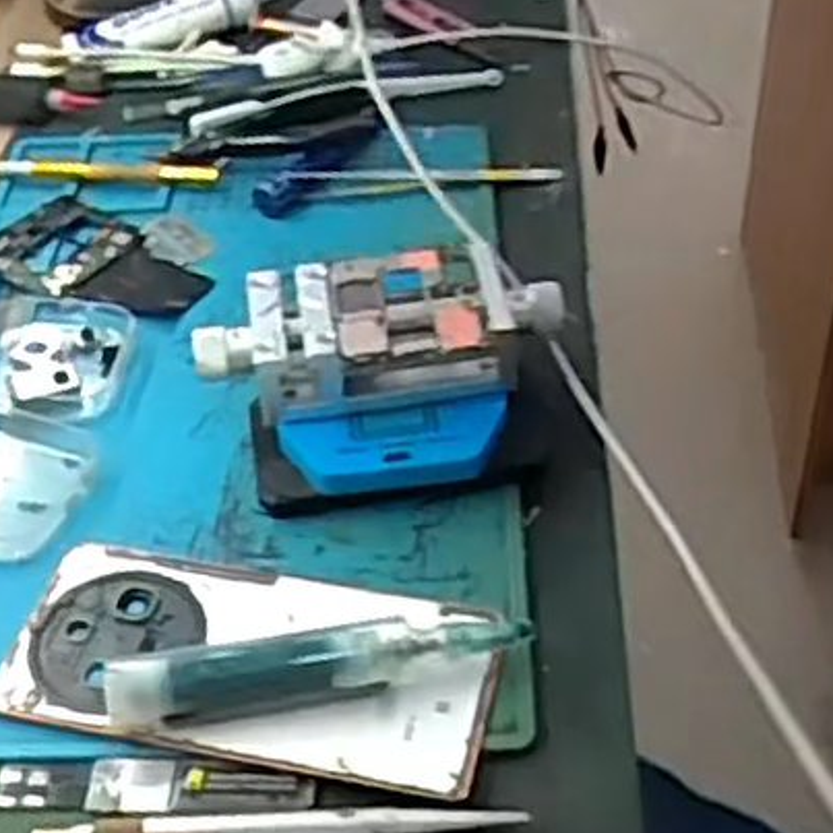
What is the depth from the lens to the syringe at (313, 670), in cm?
44.2
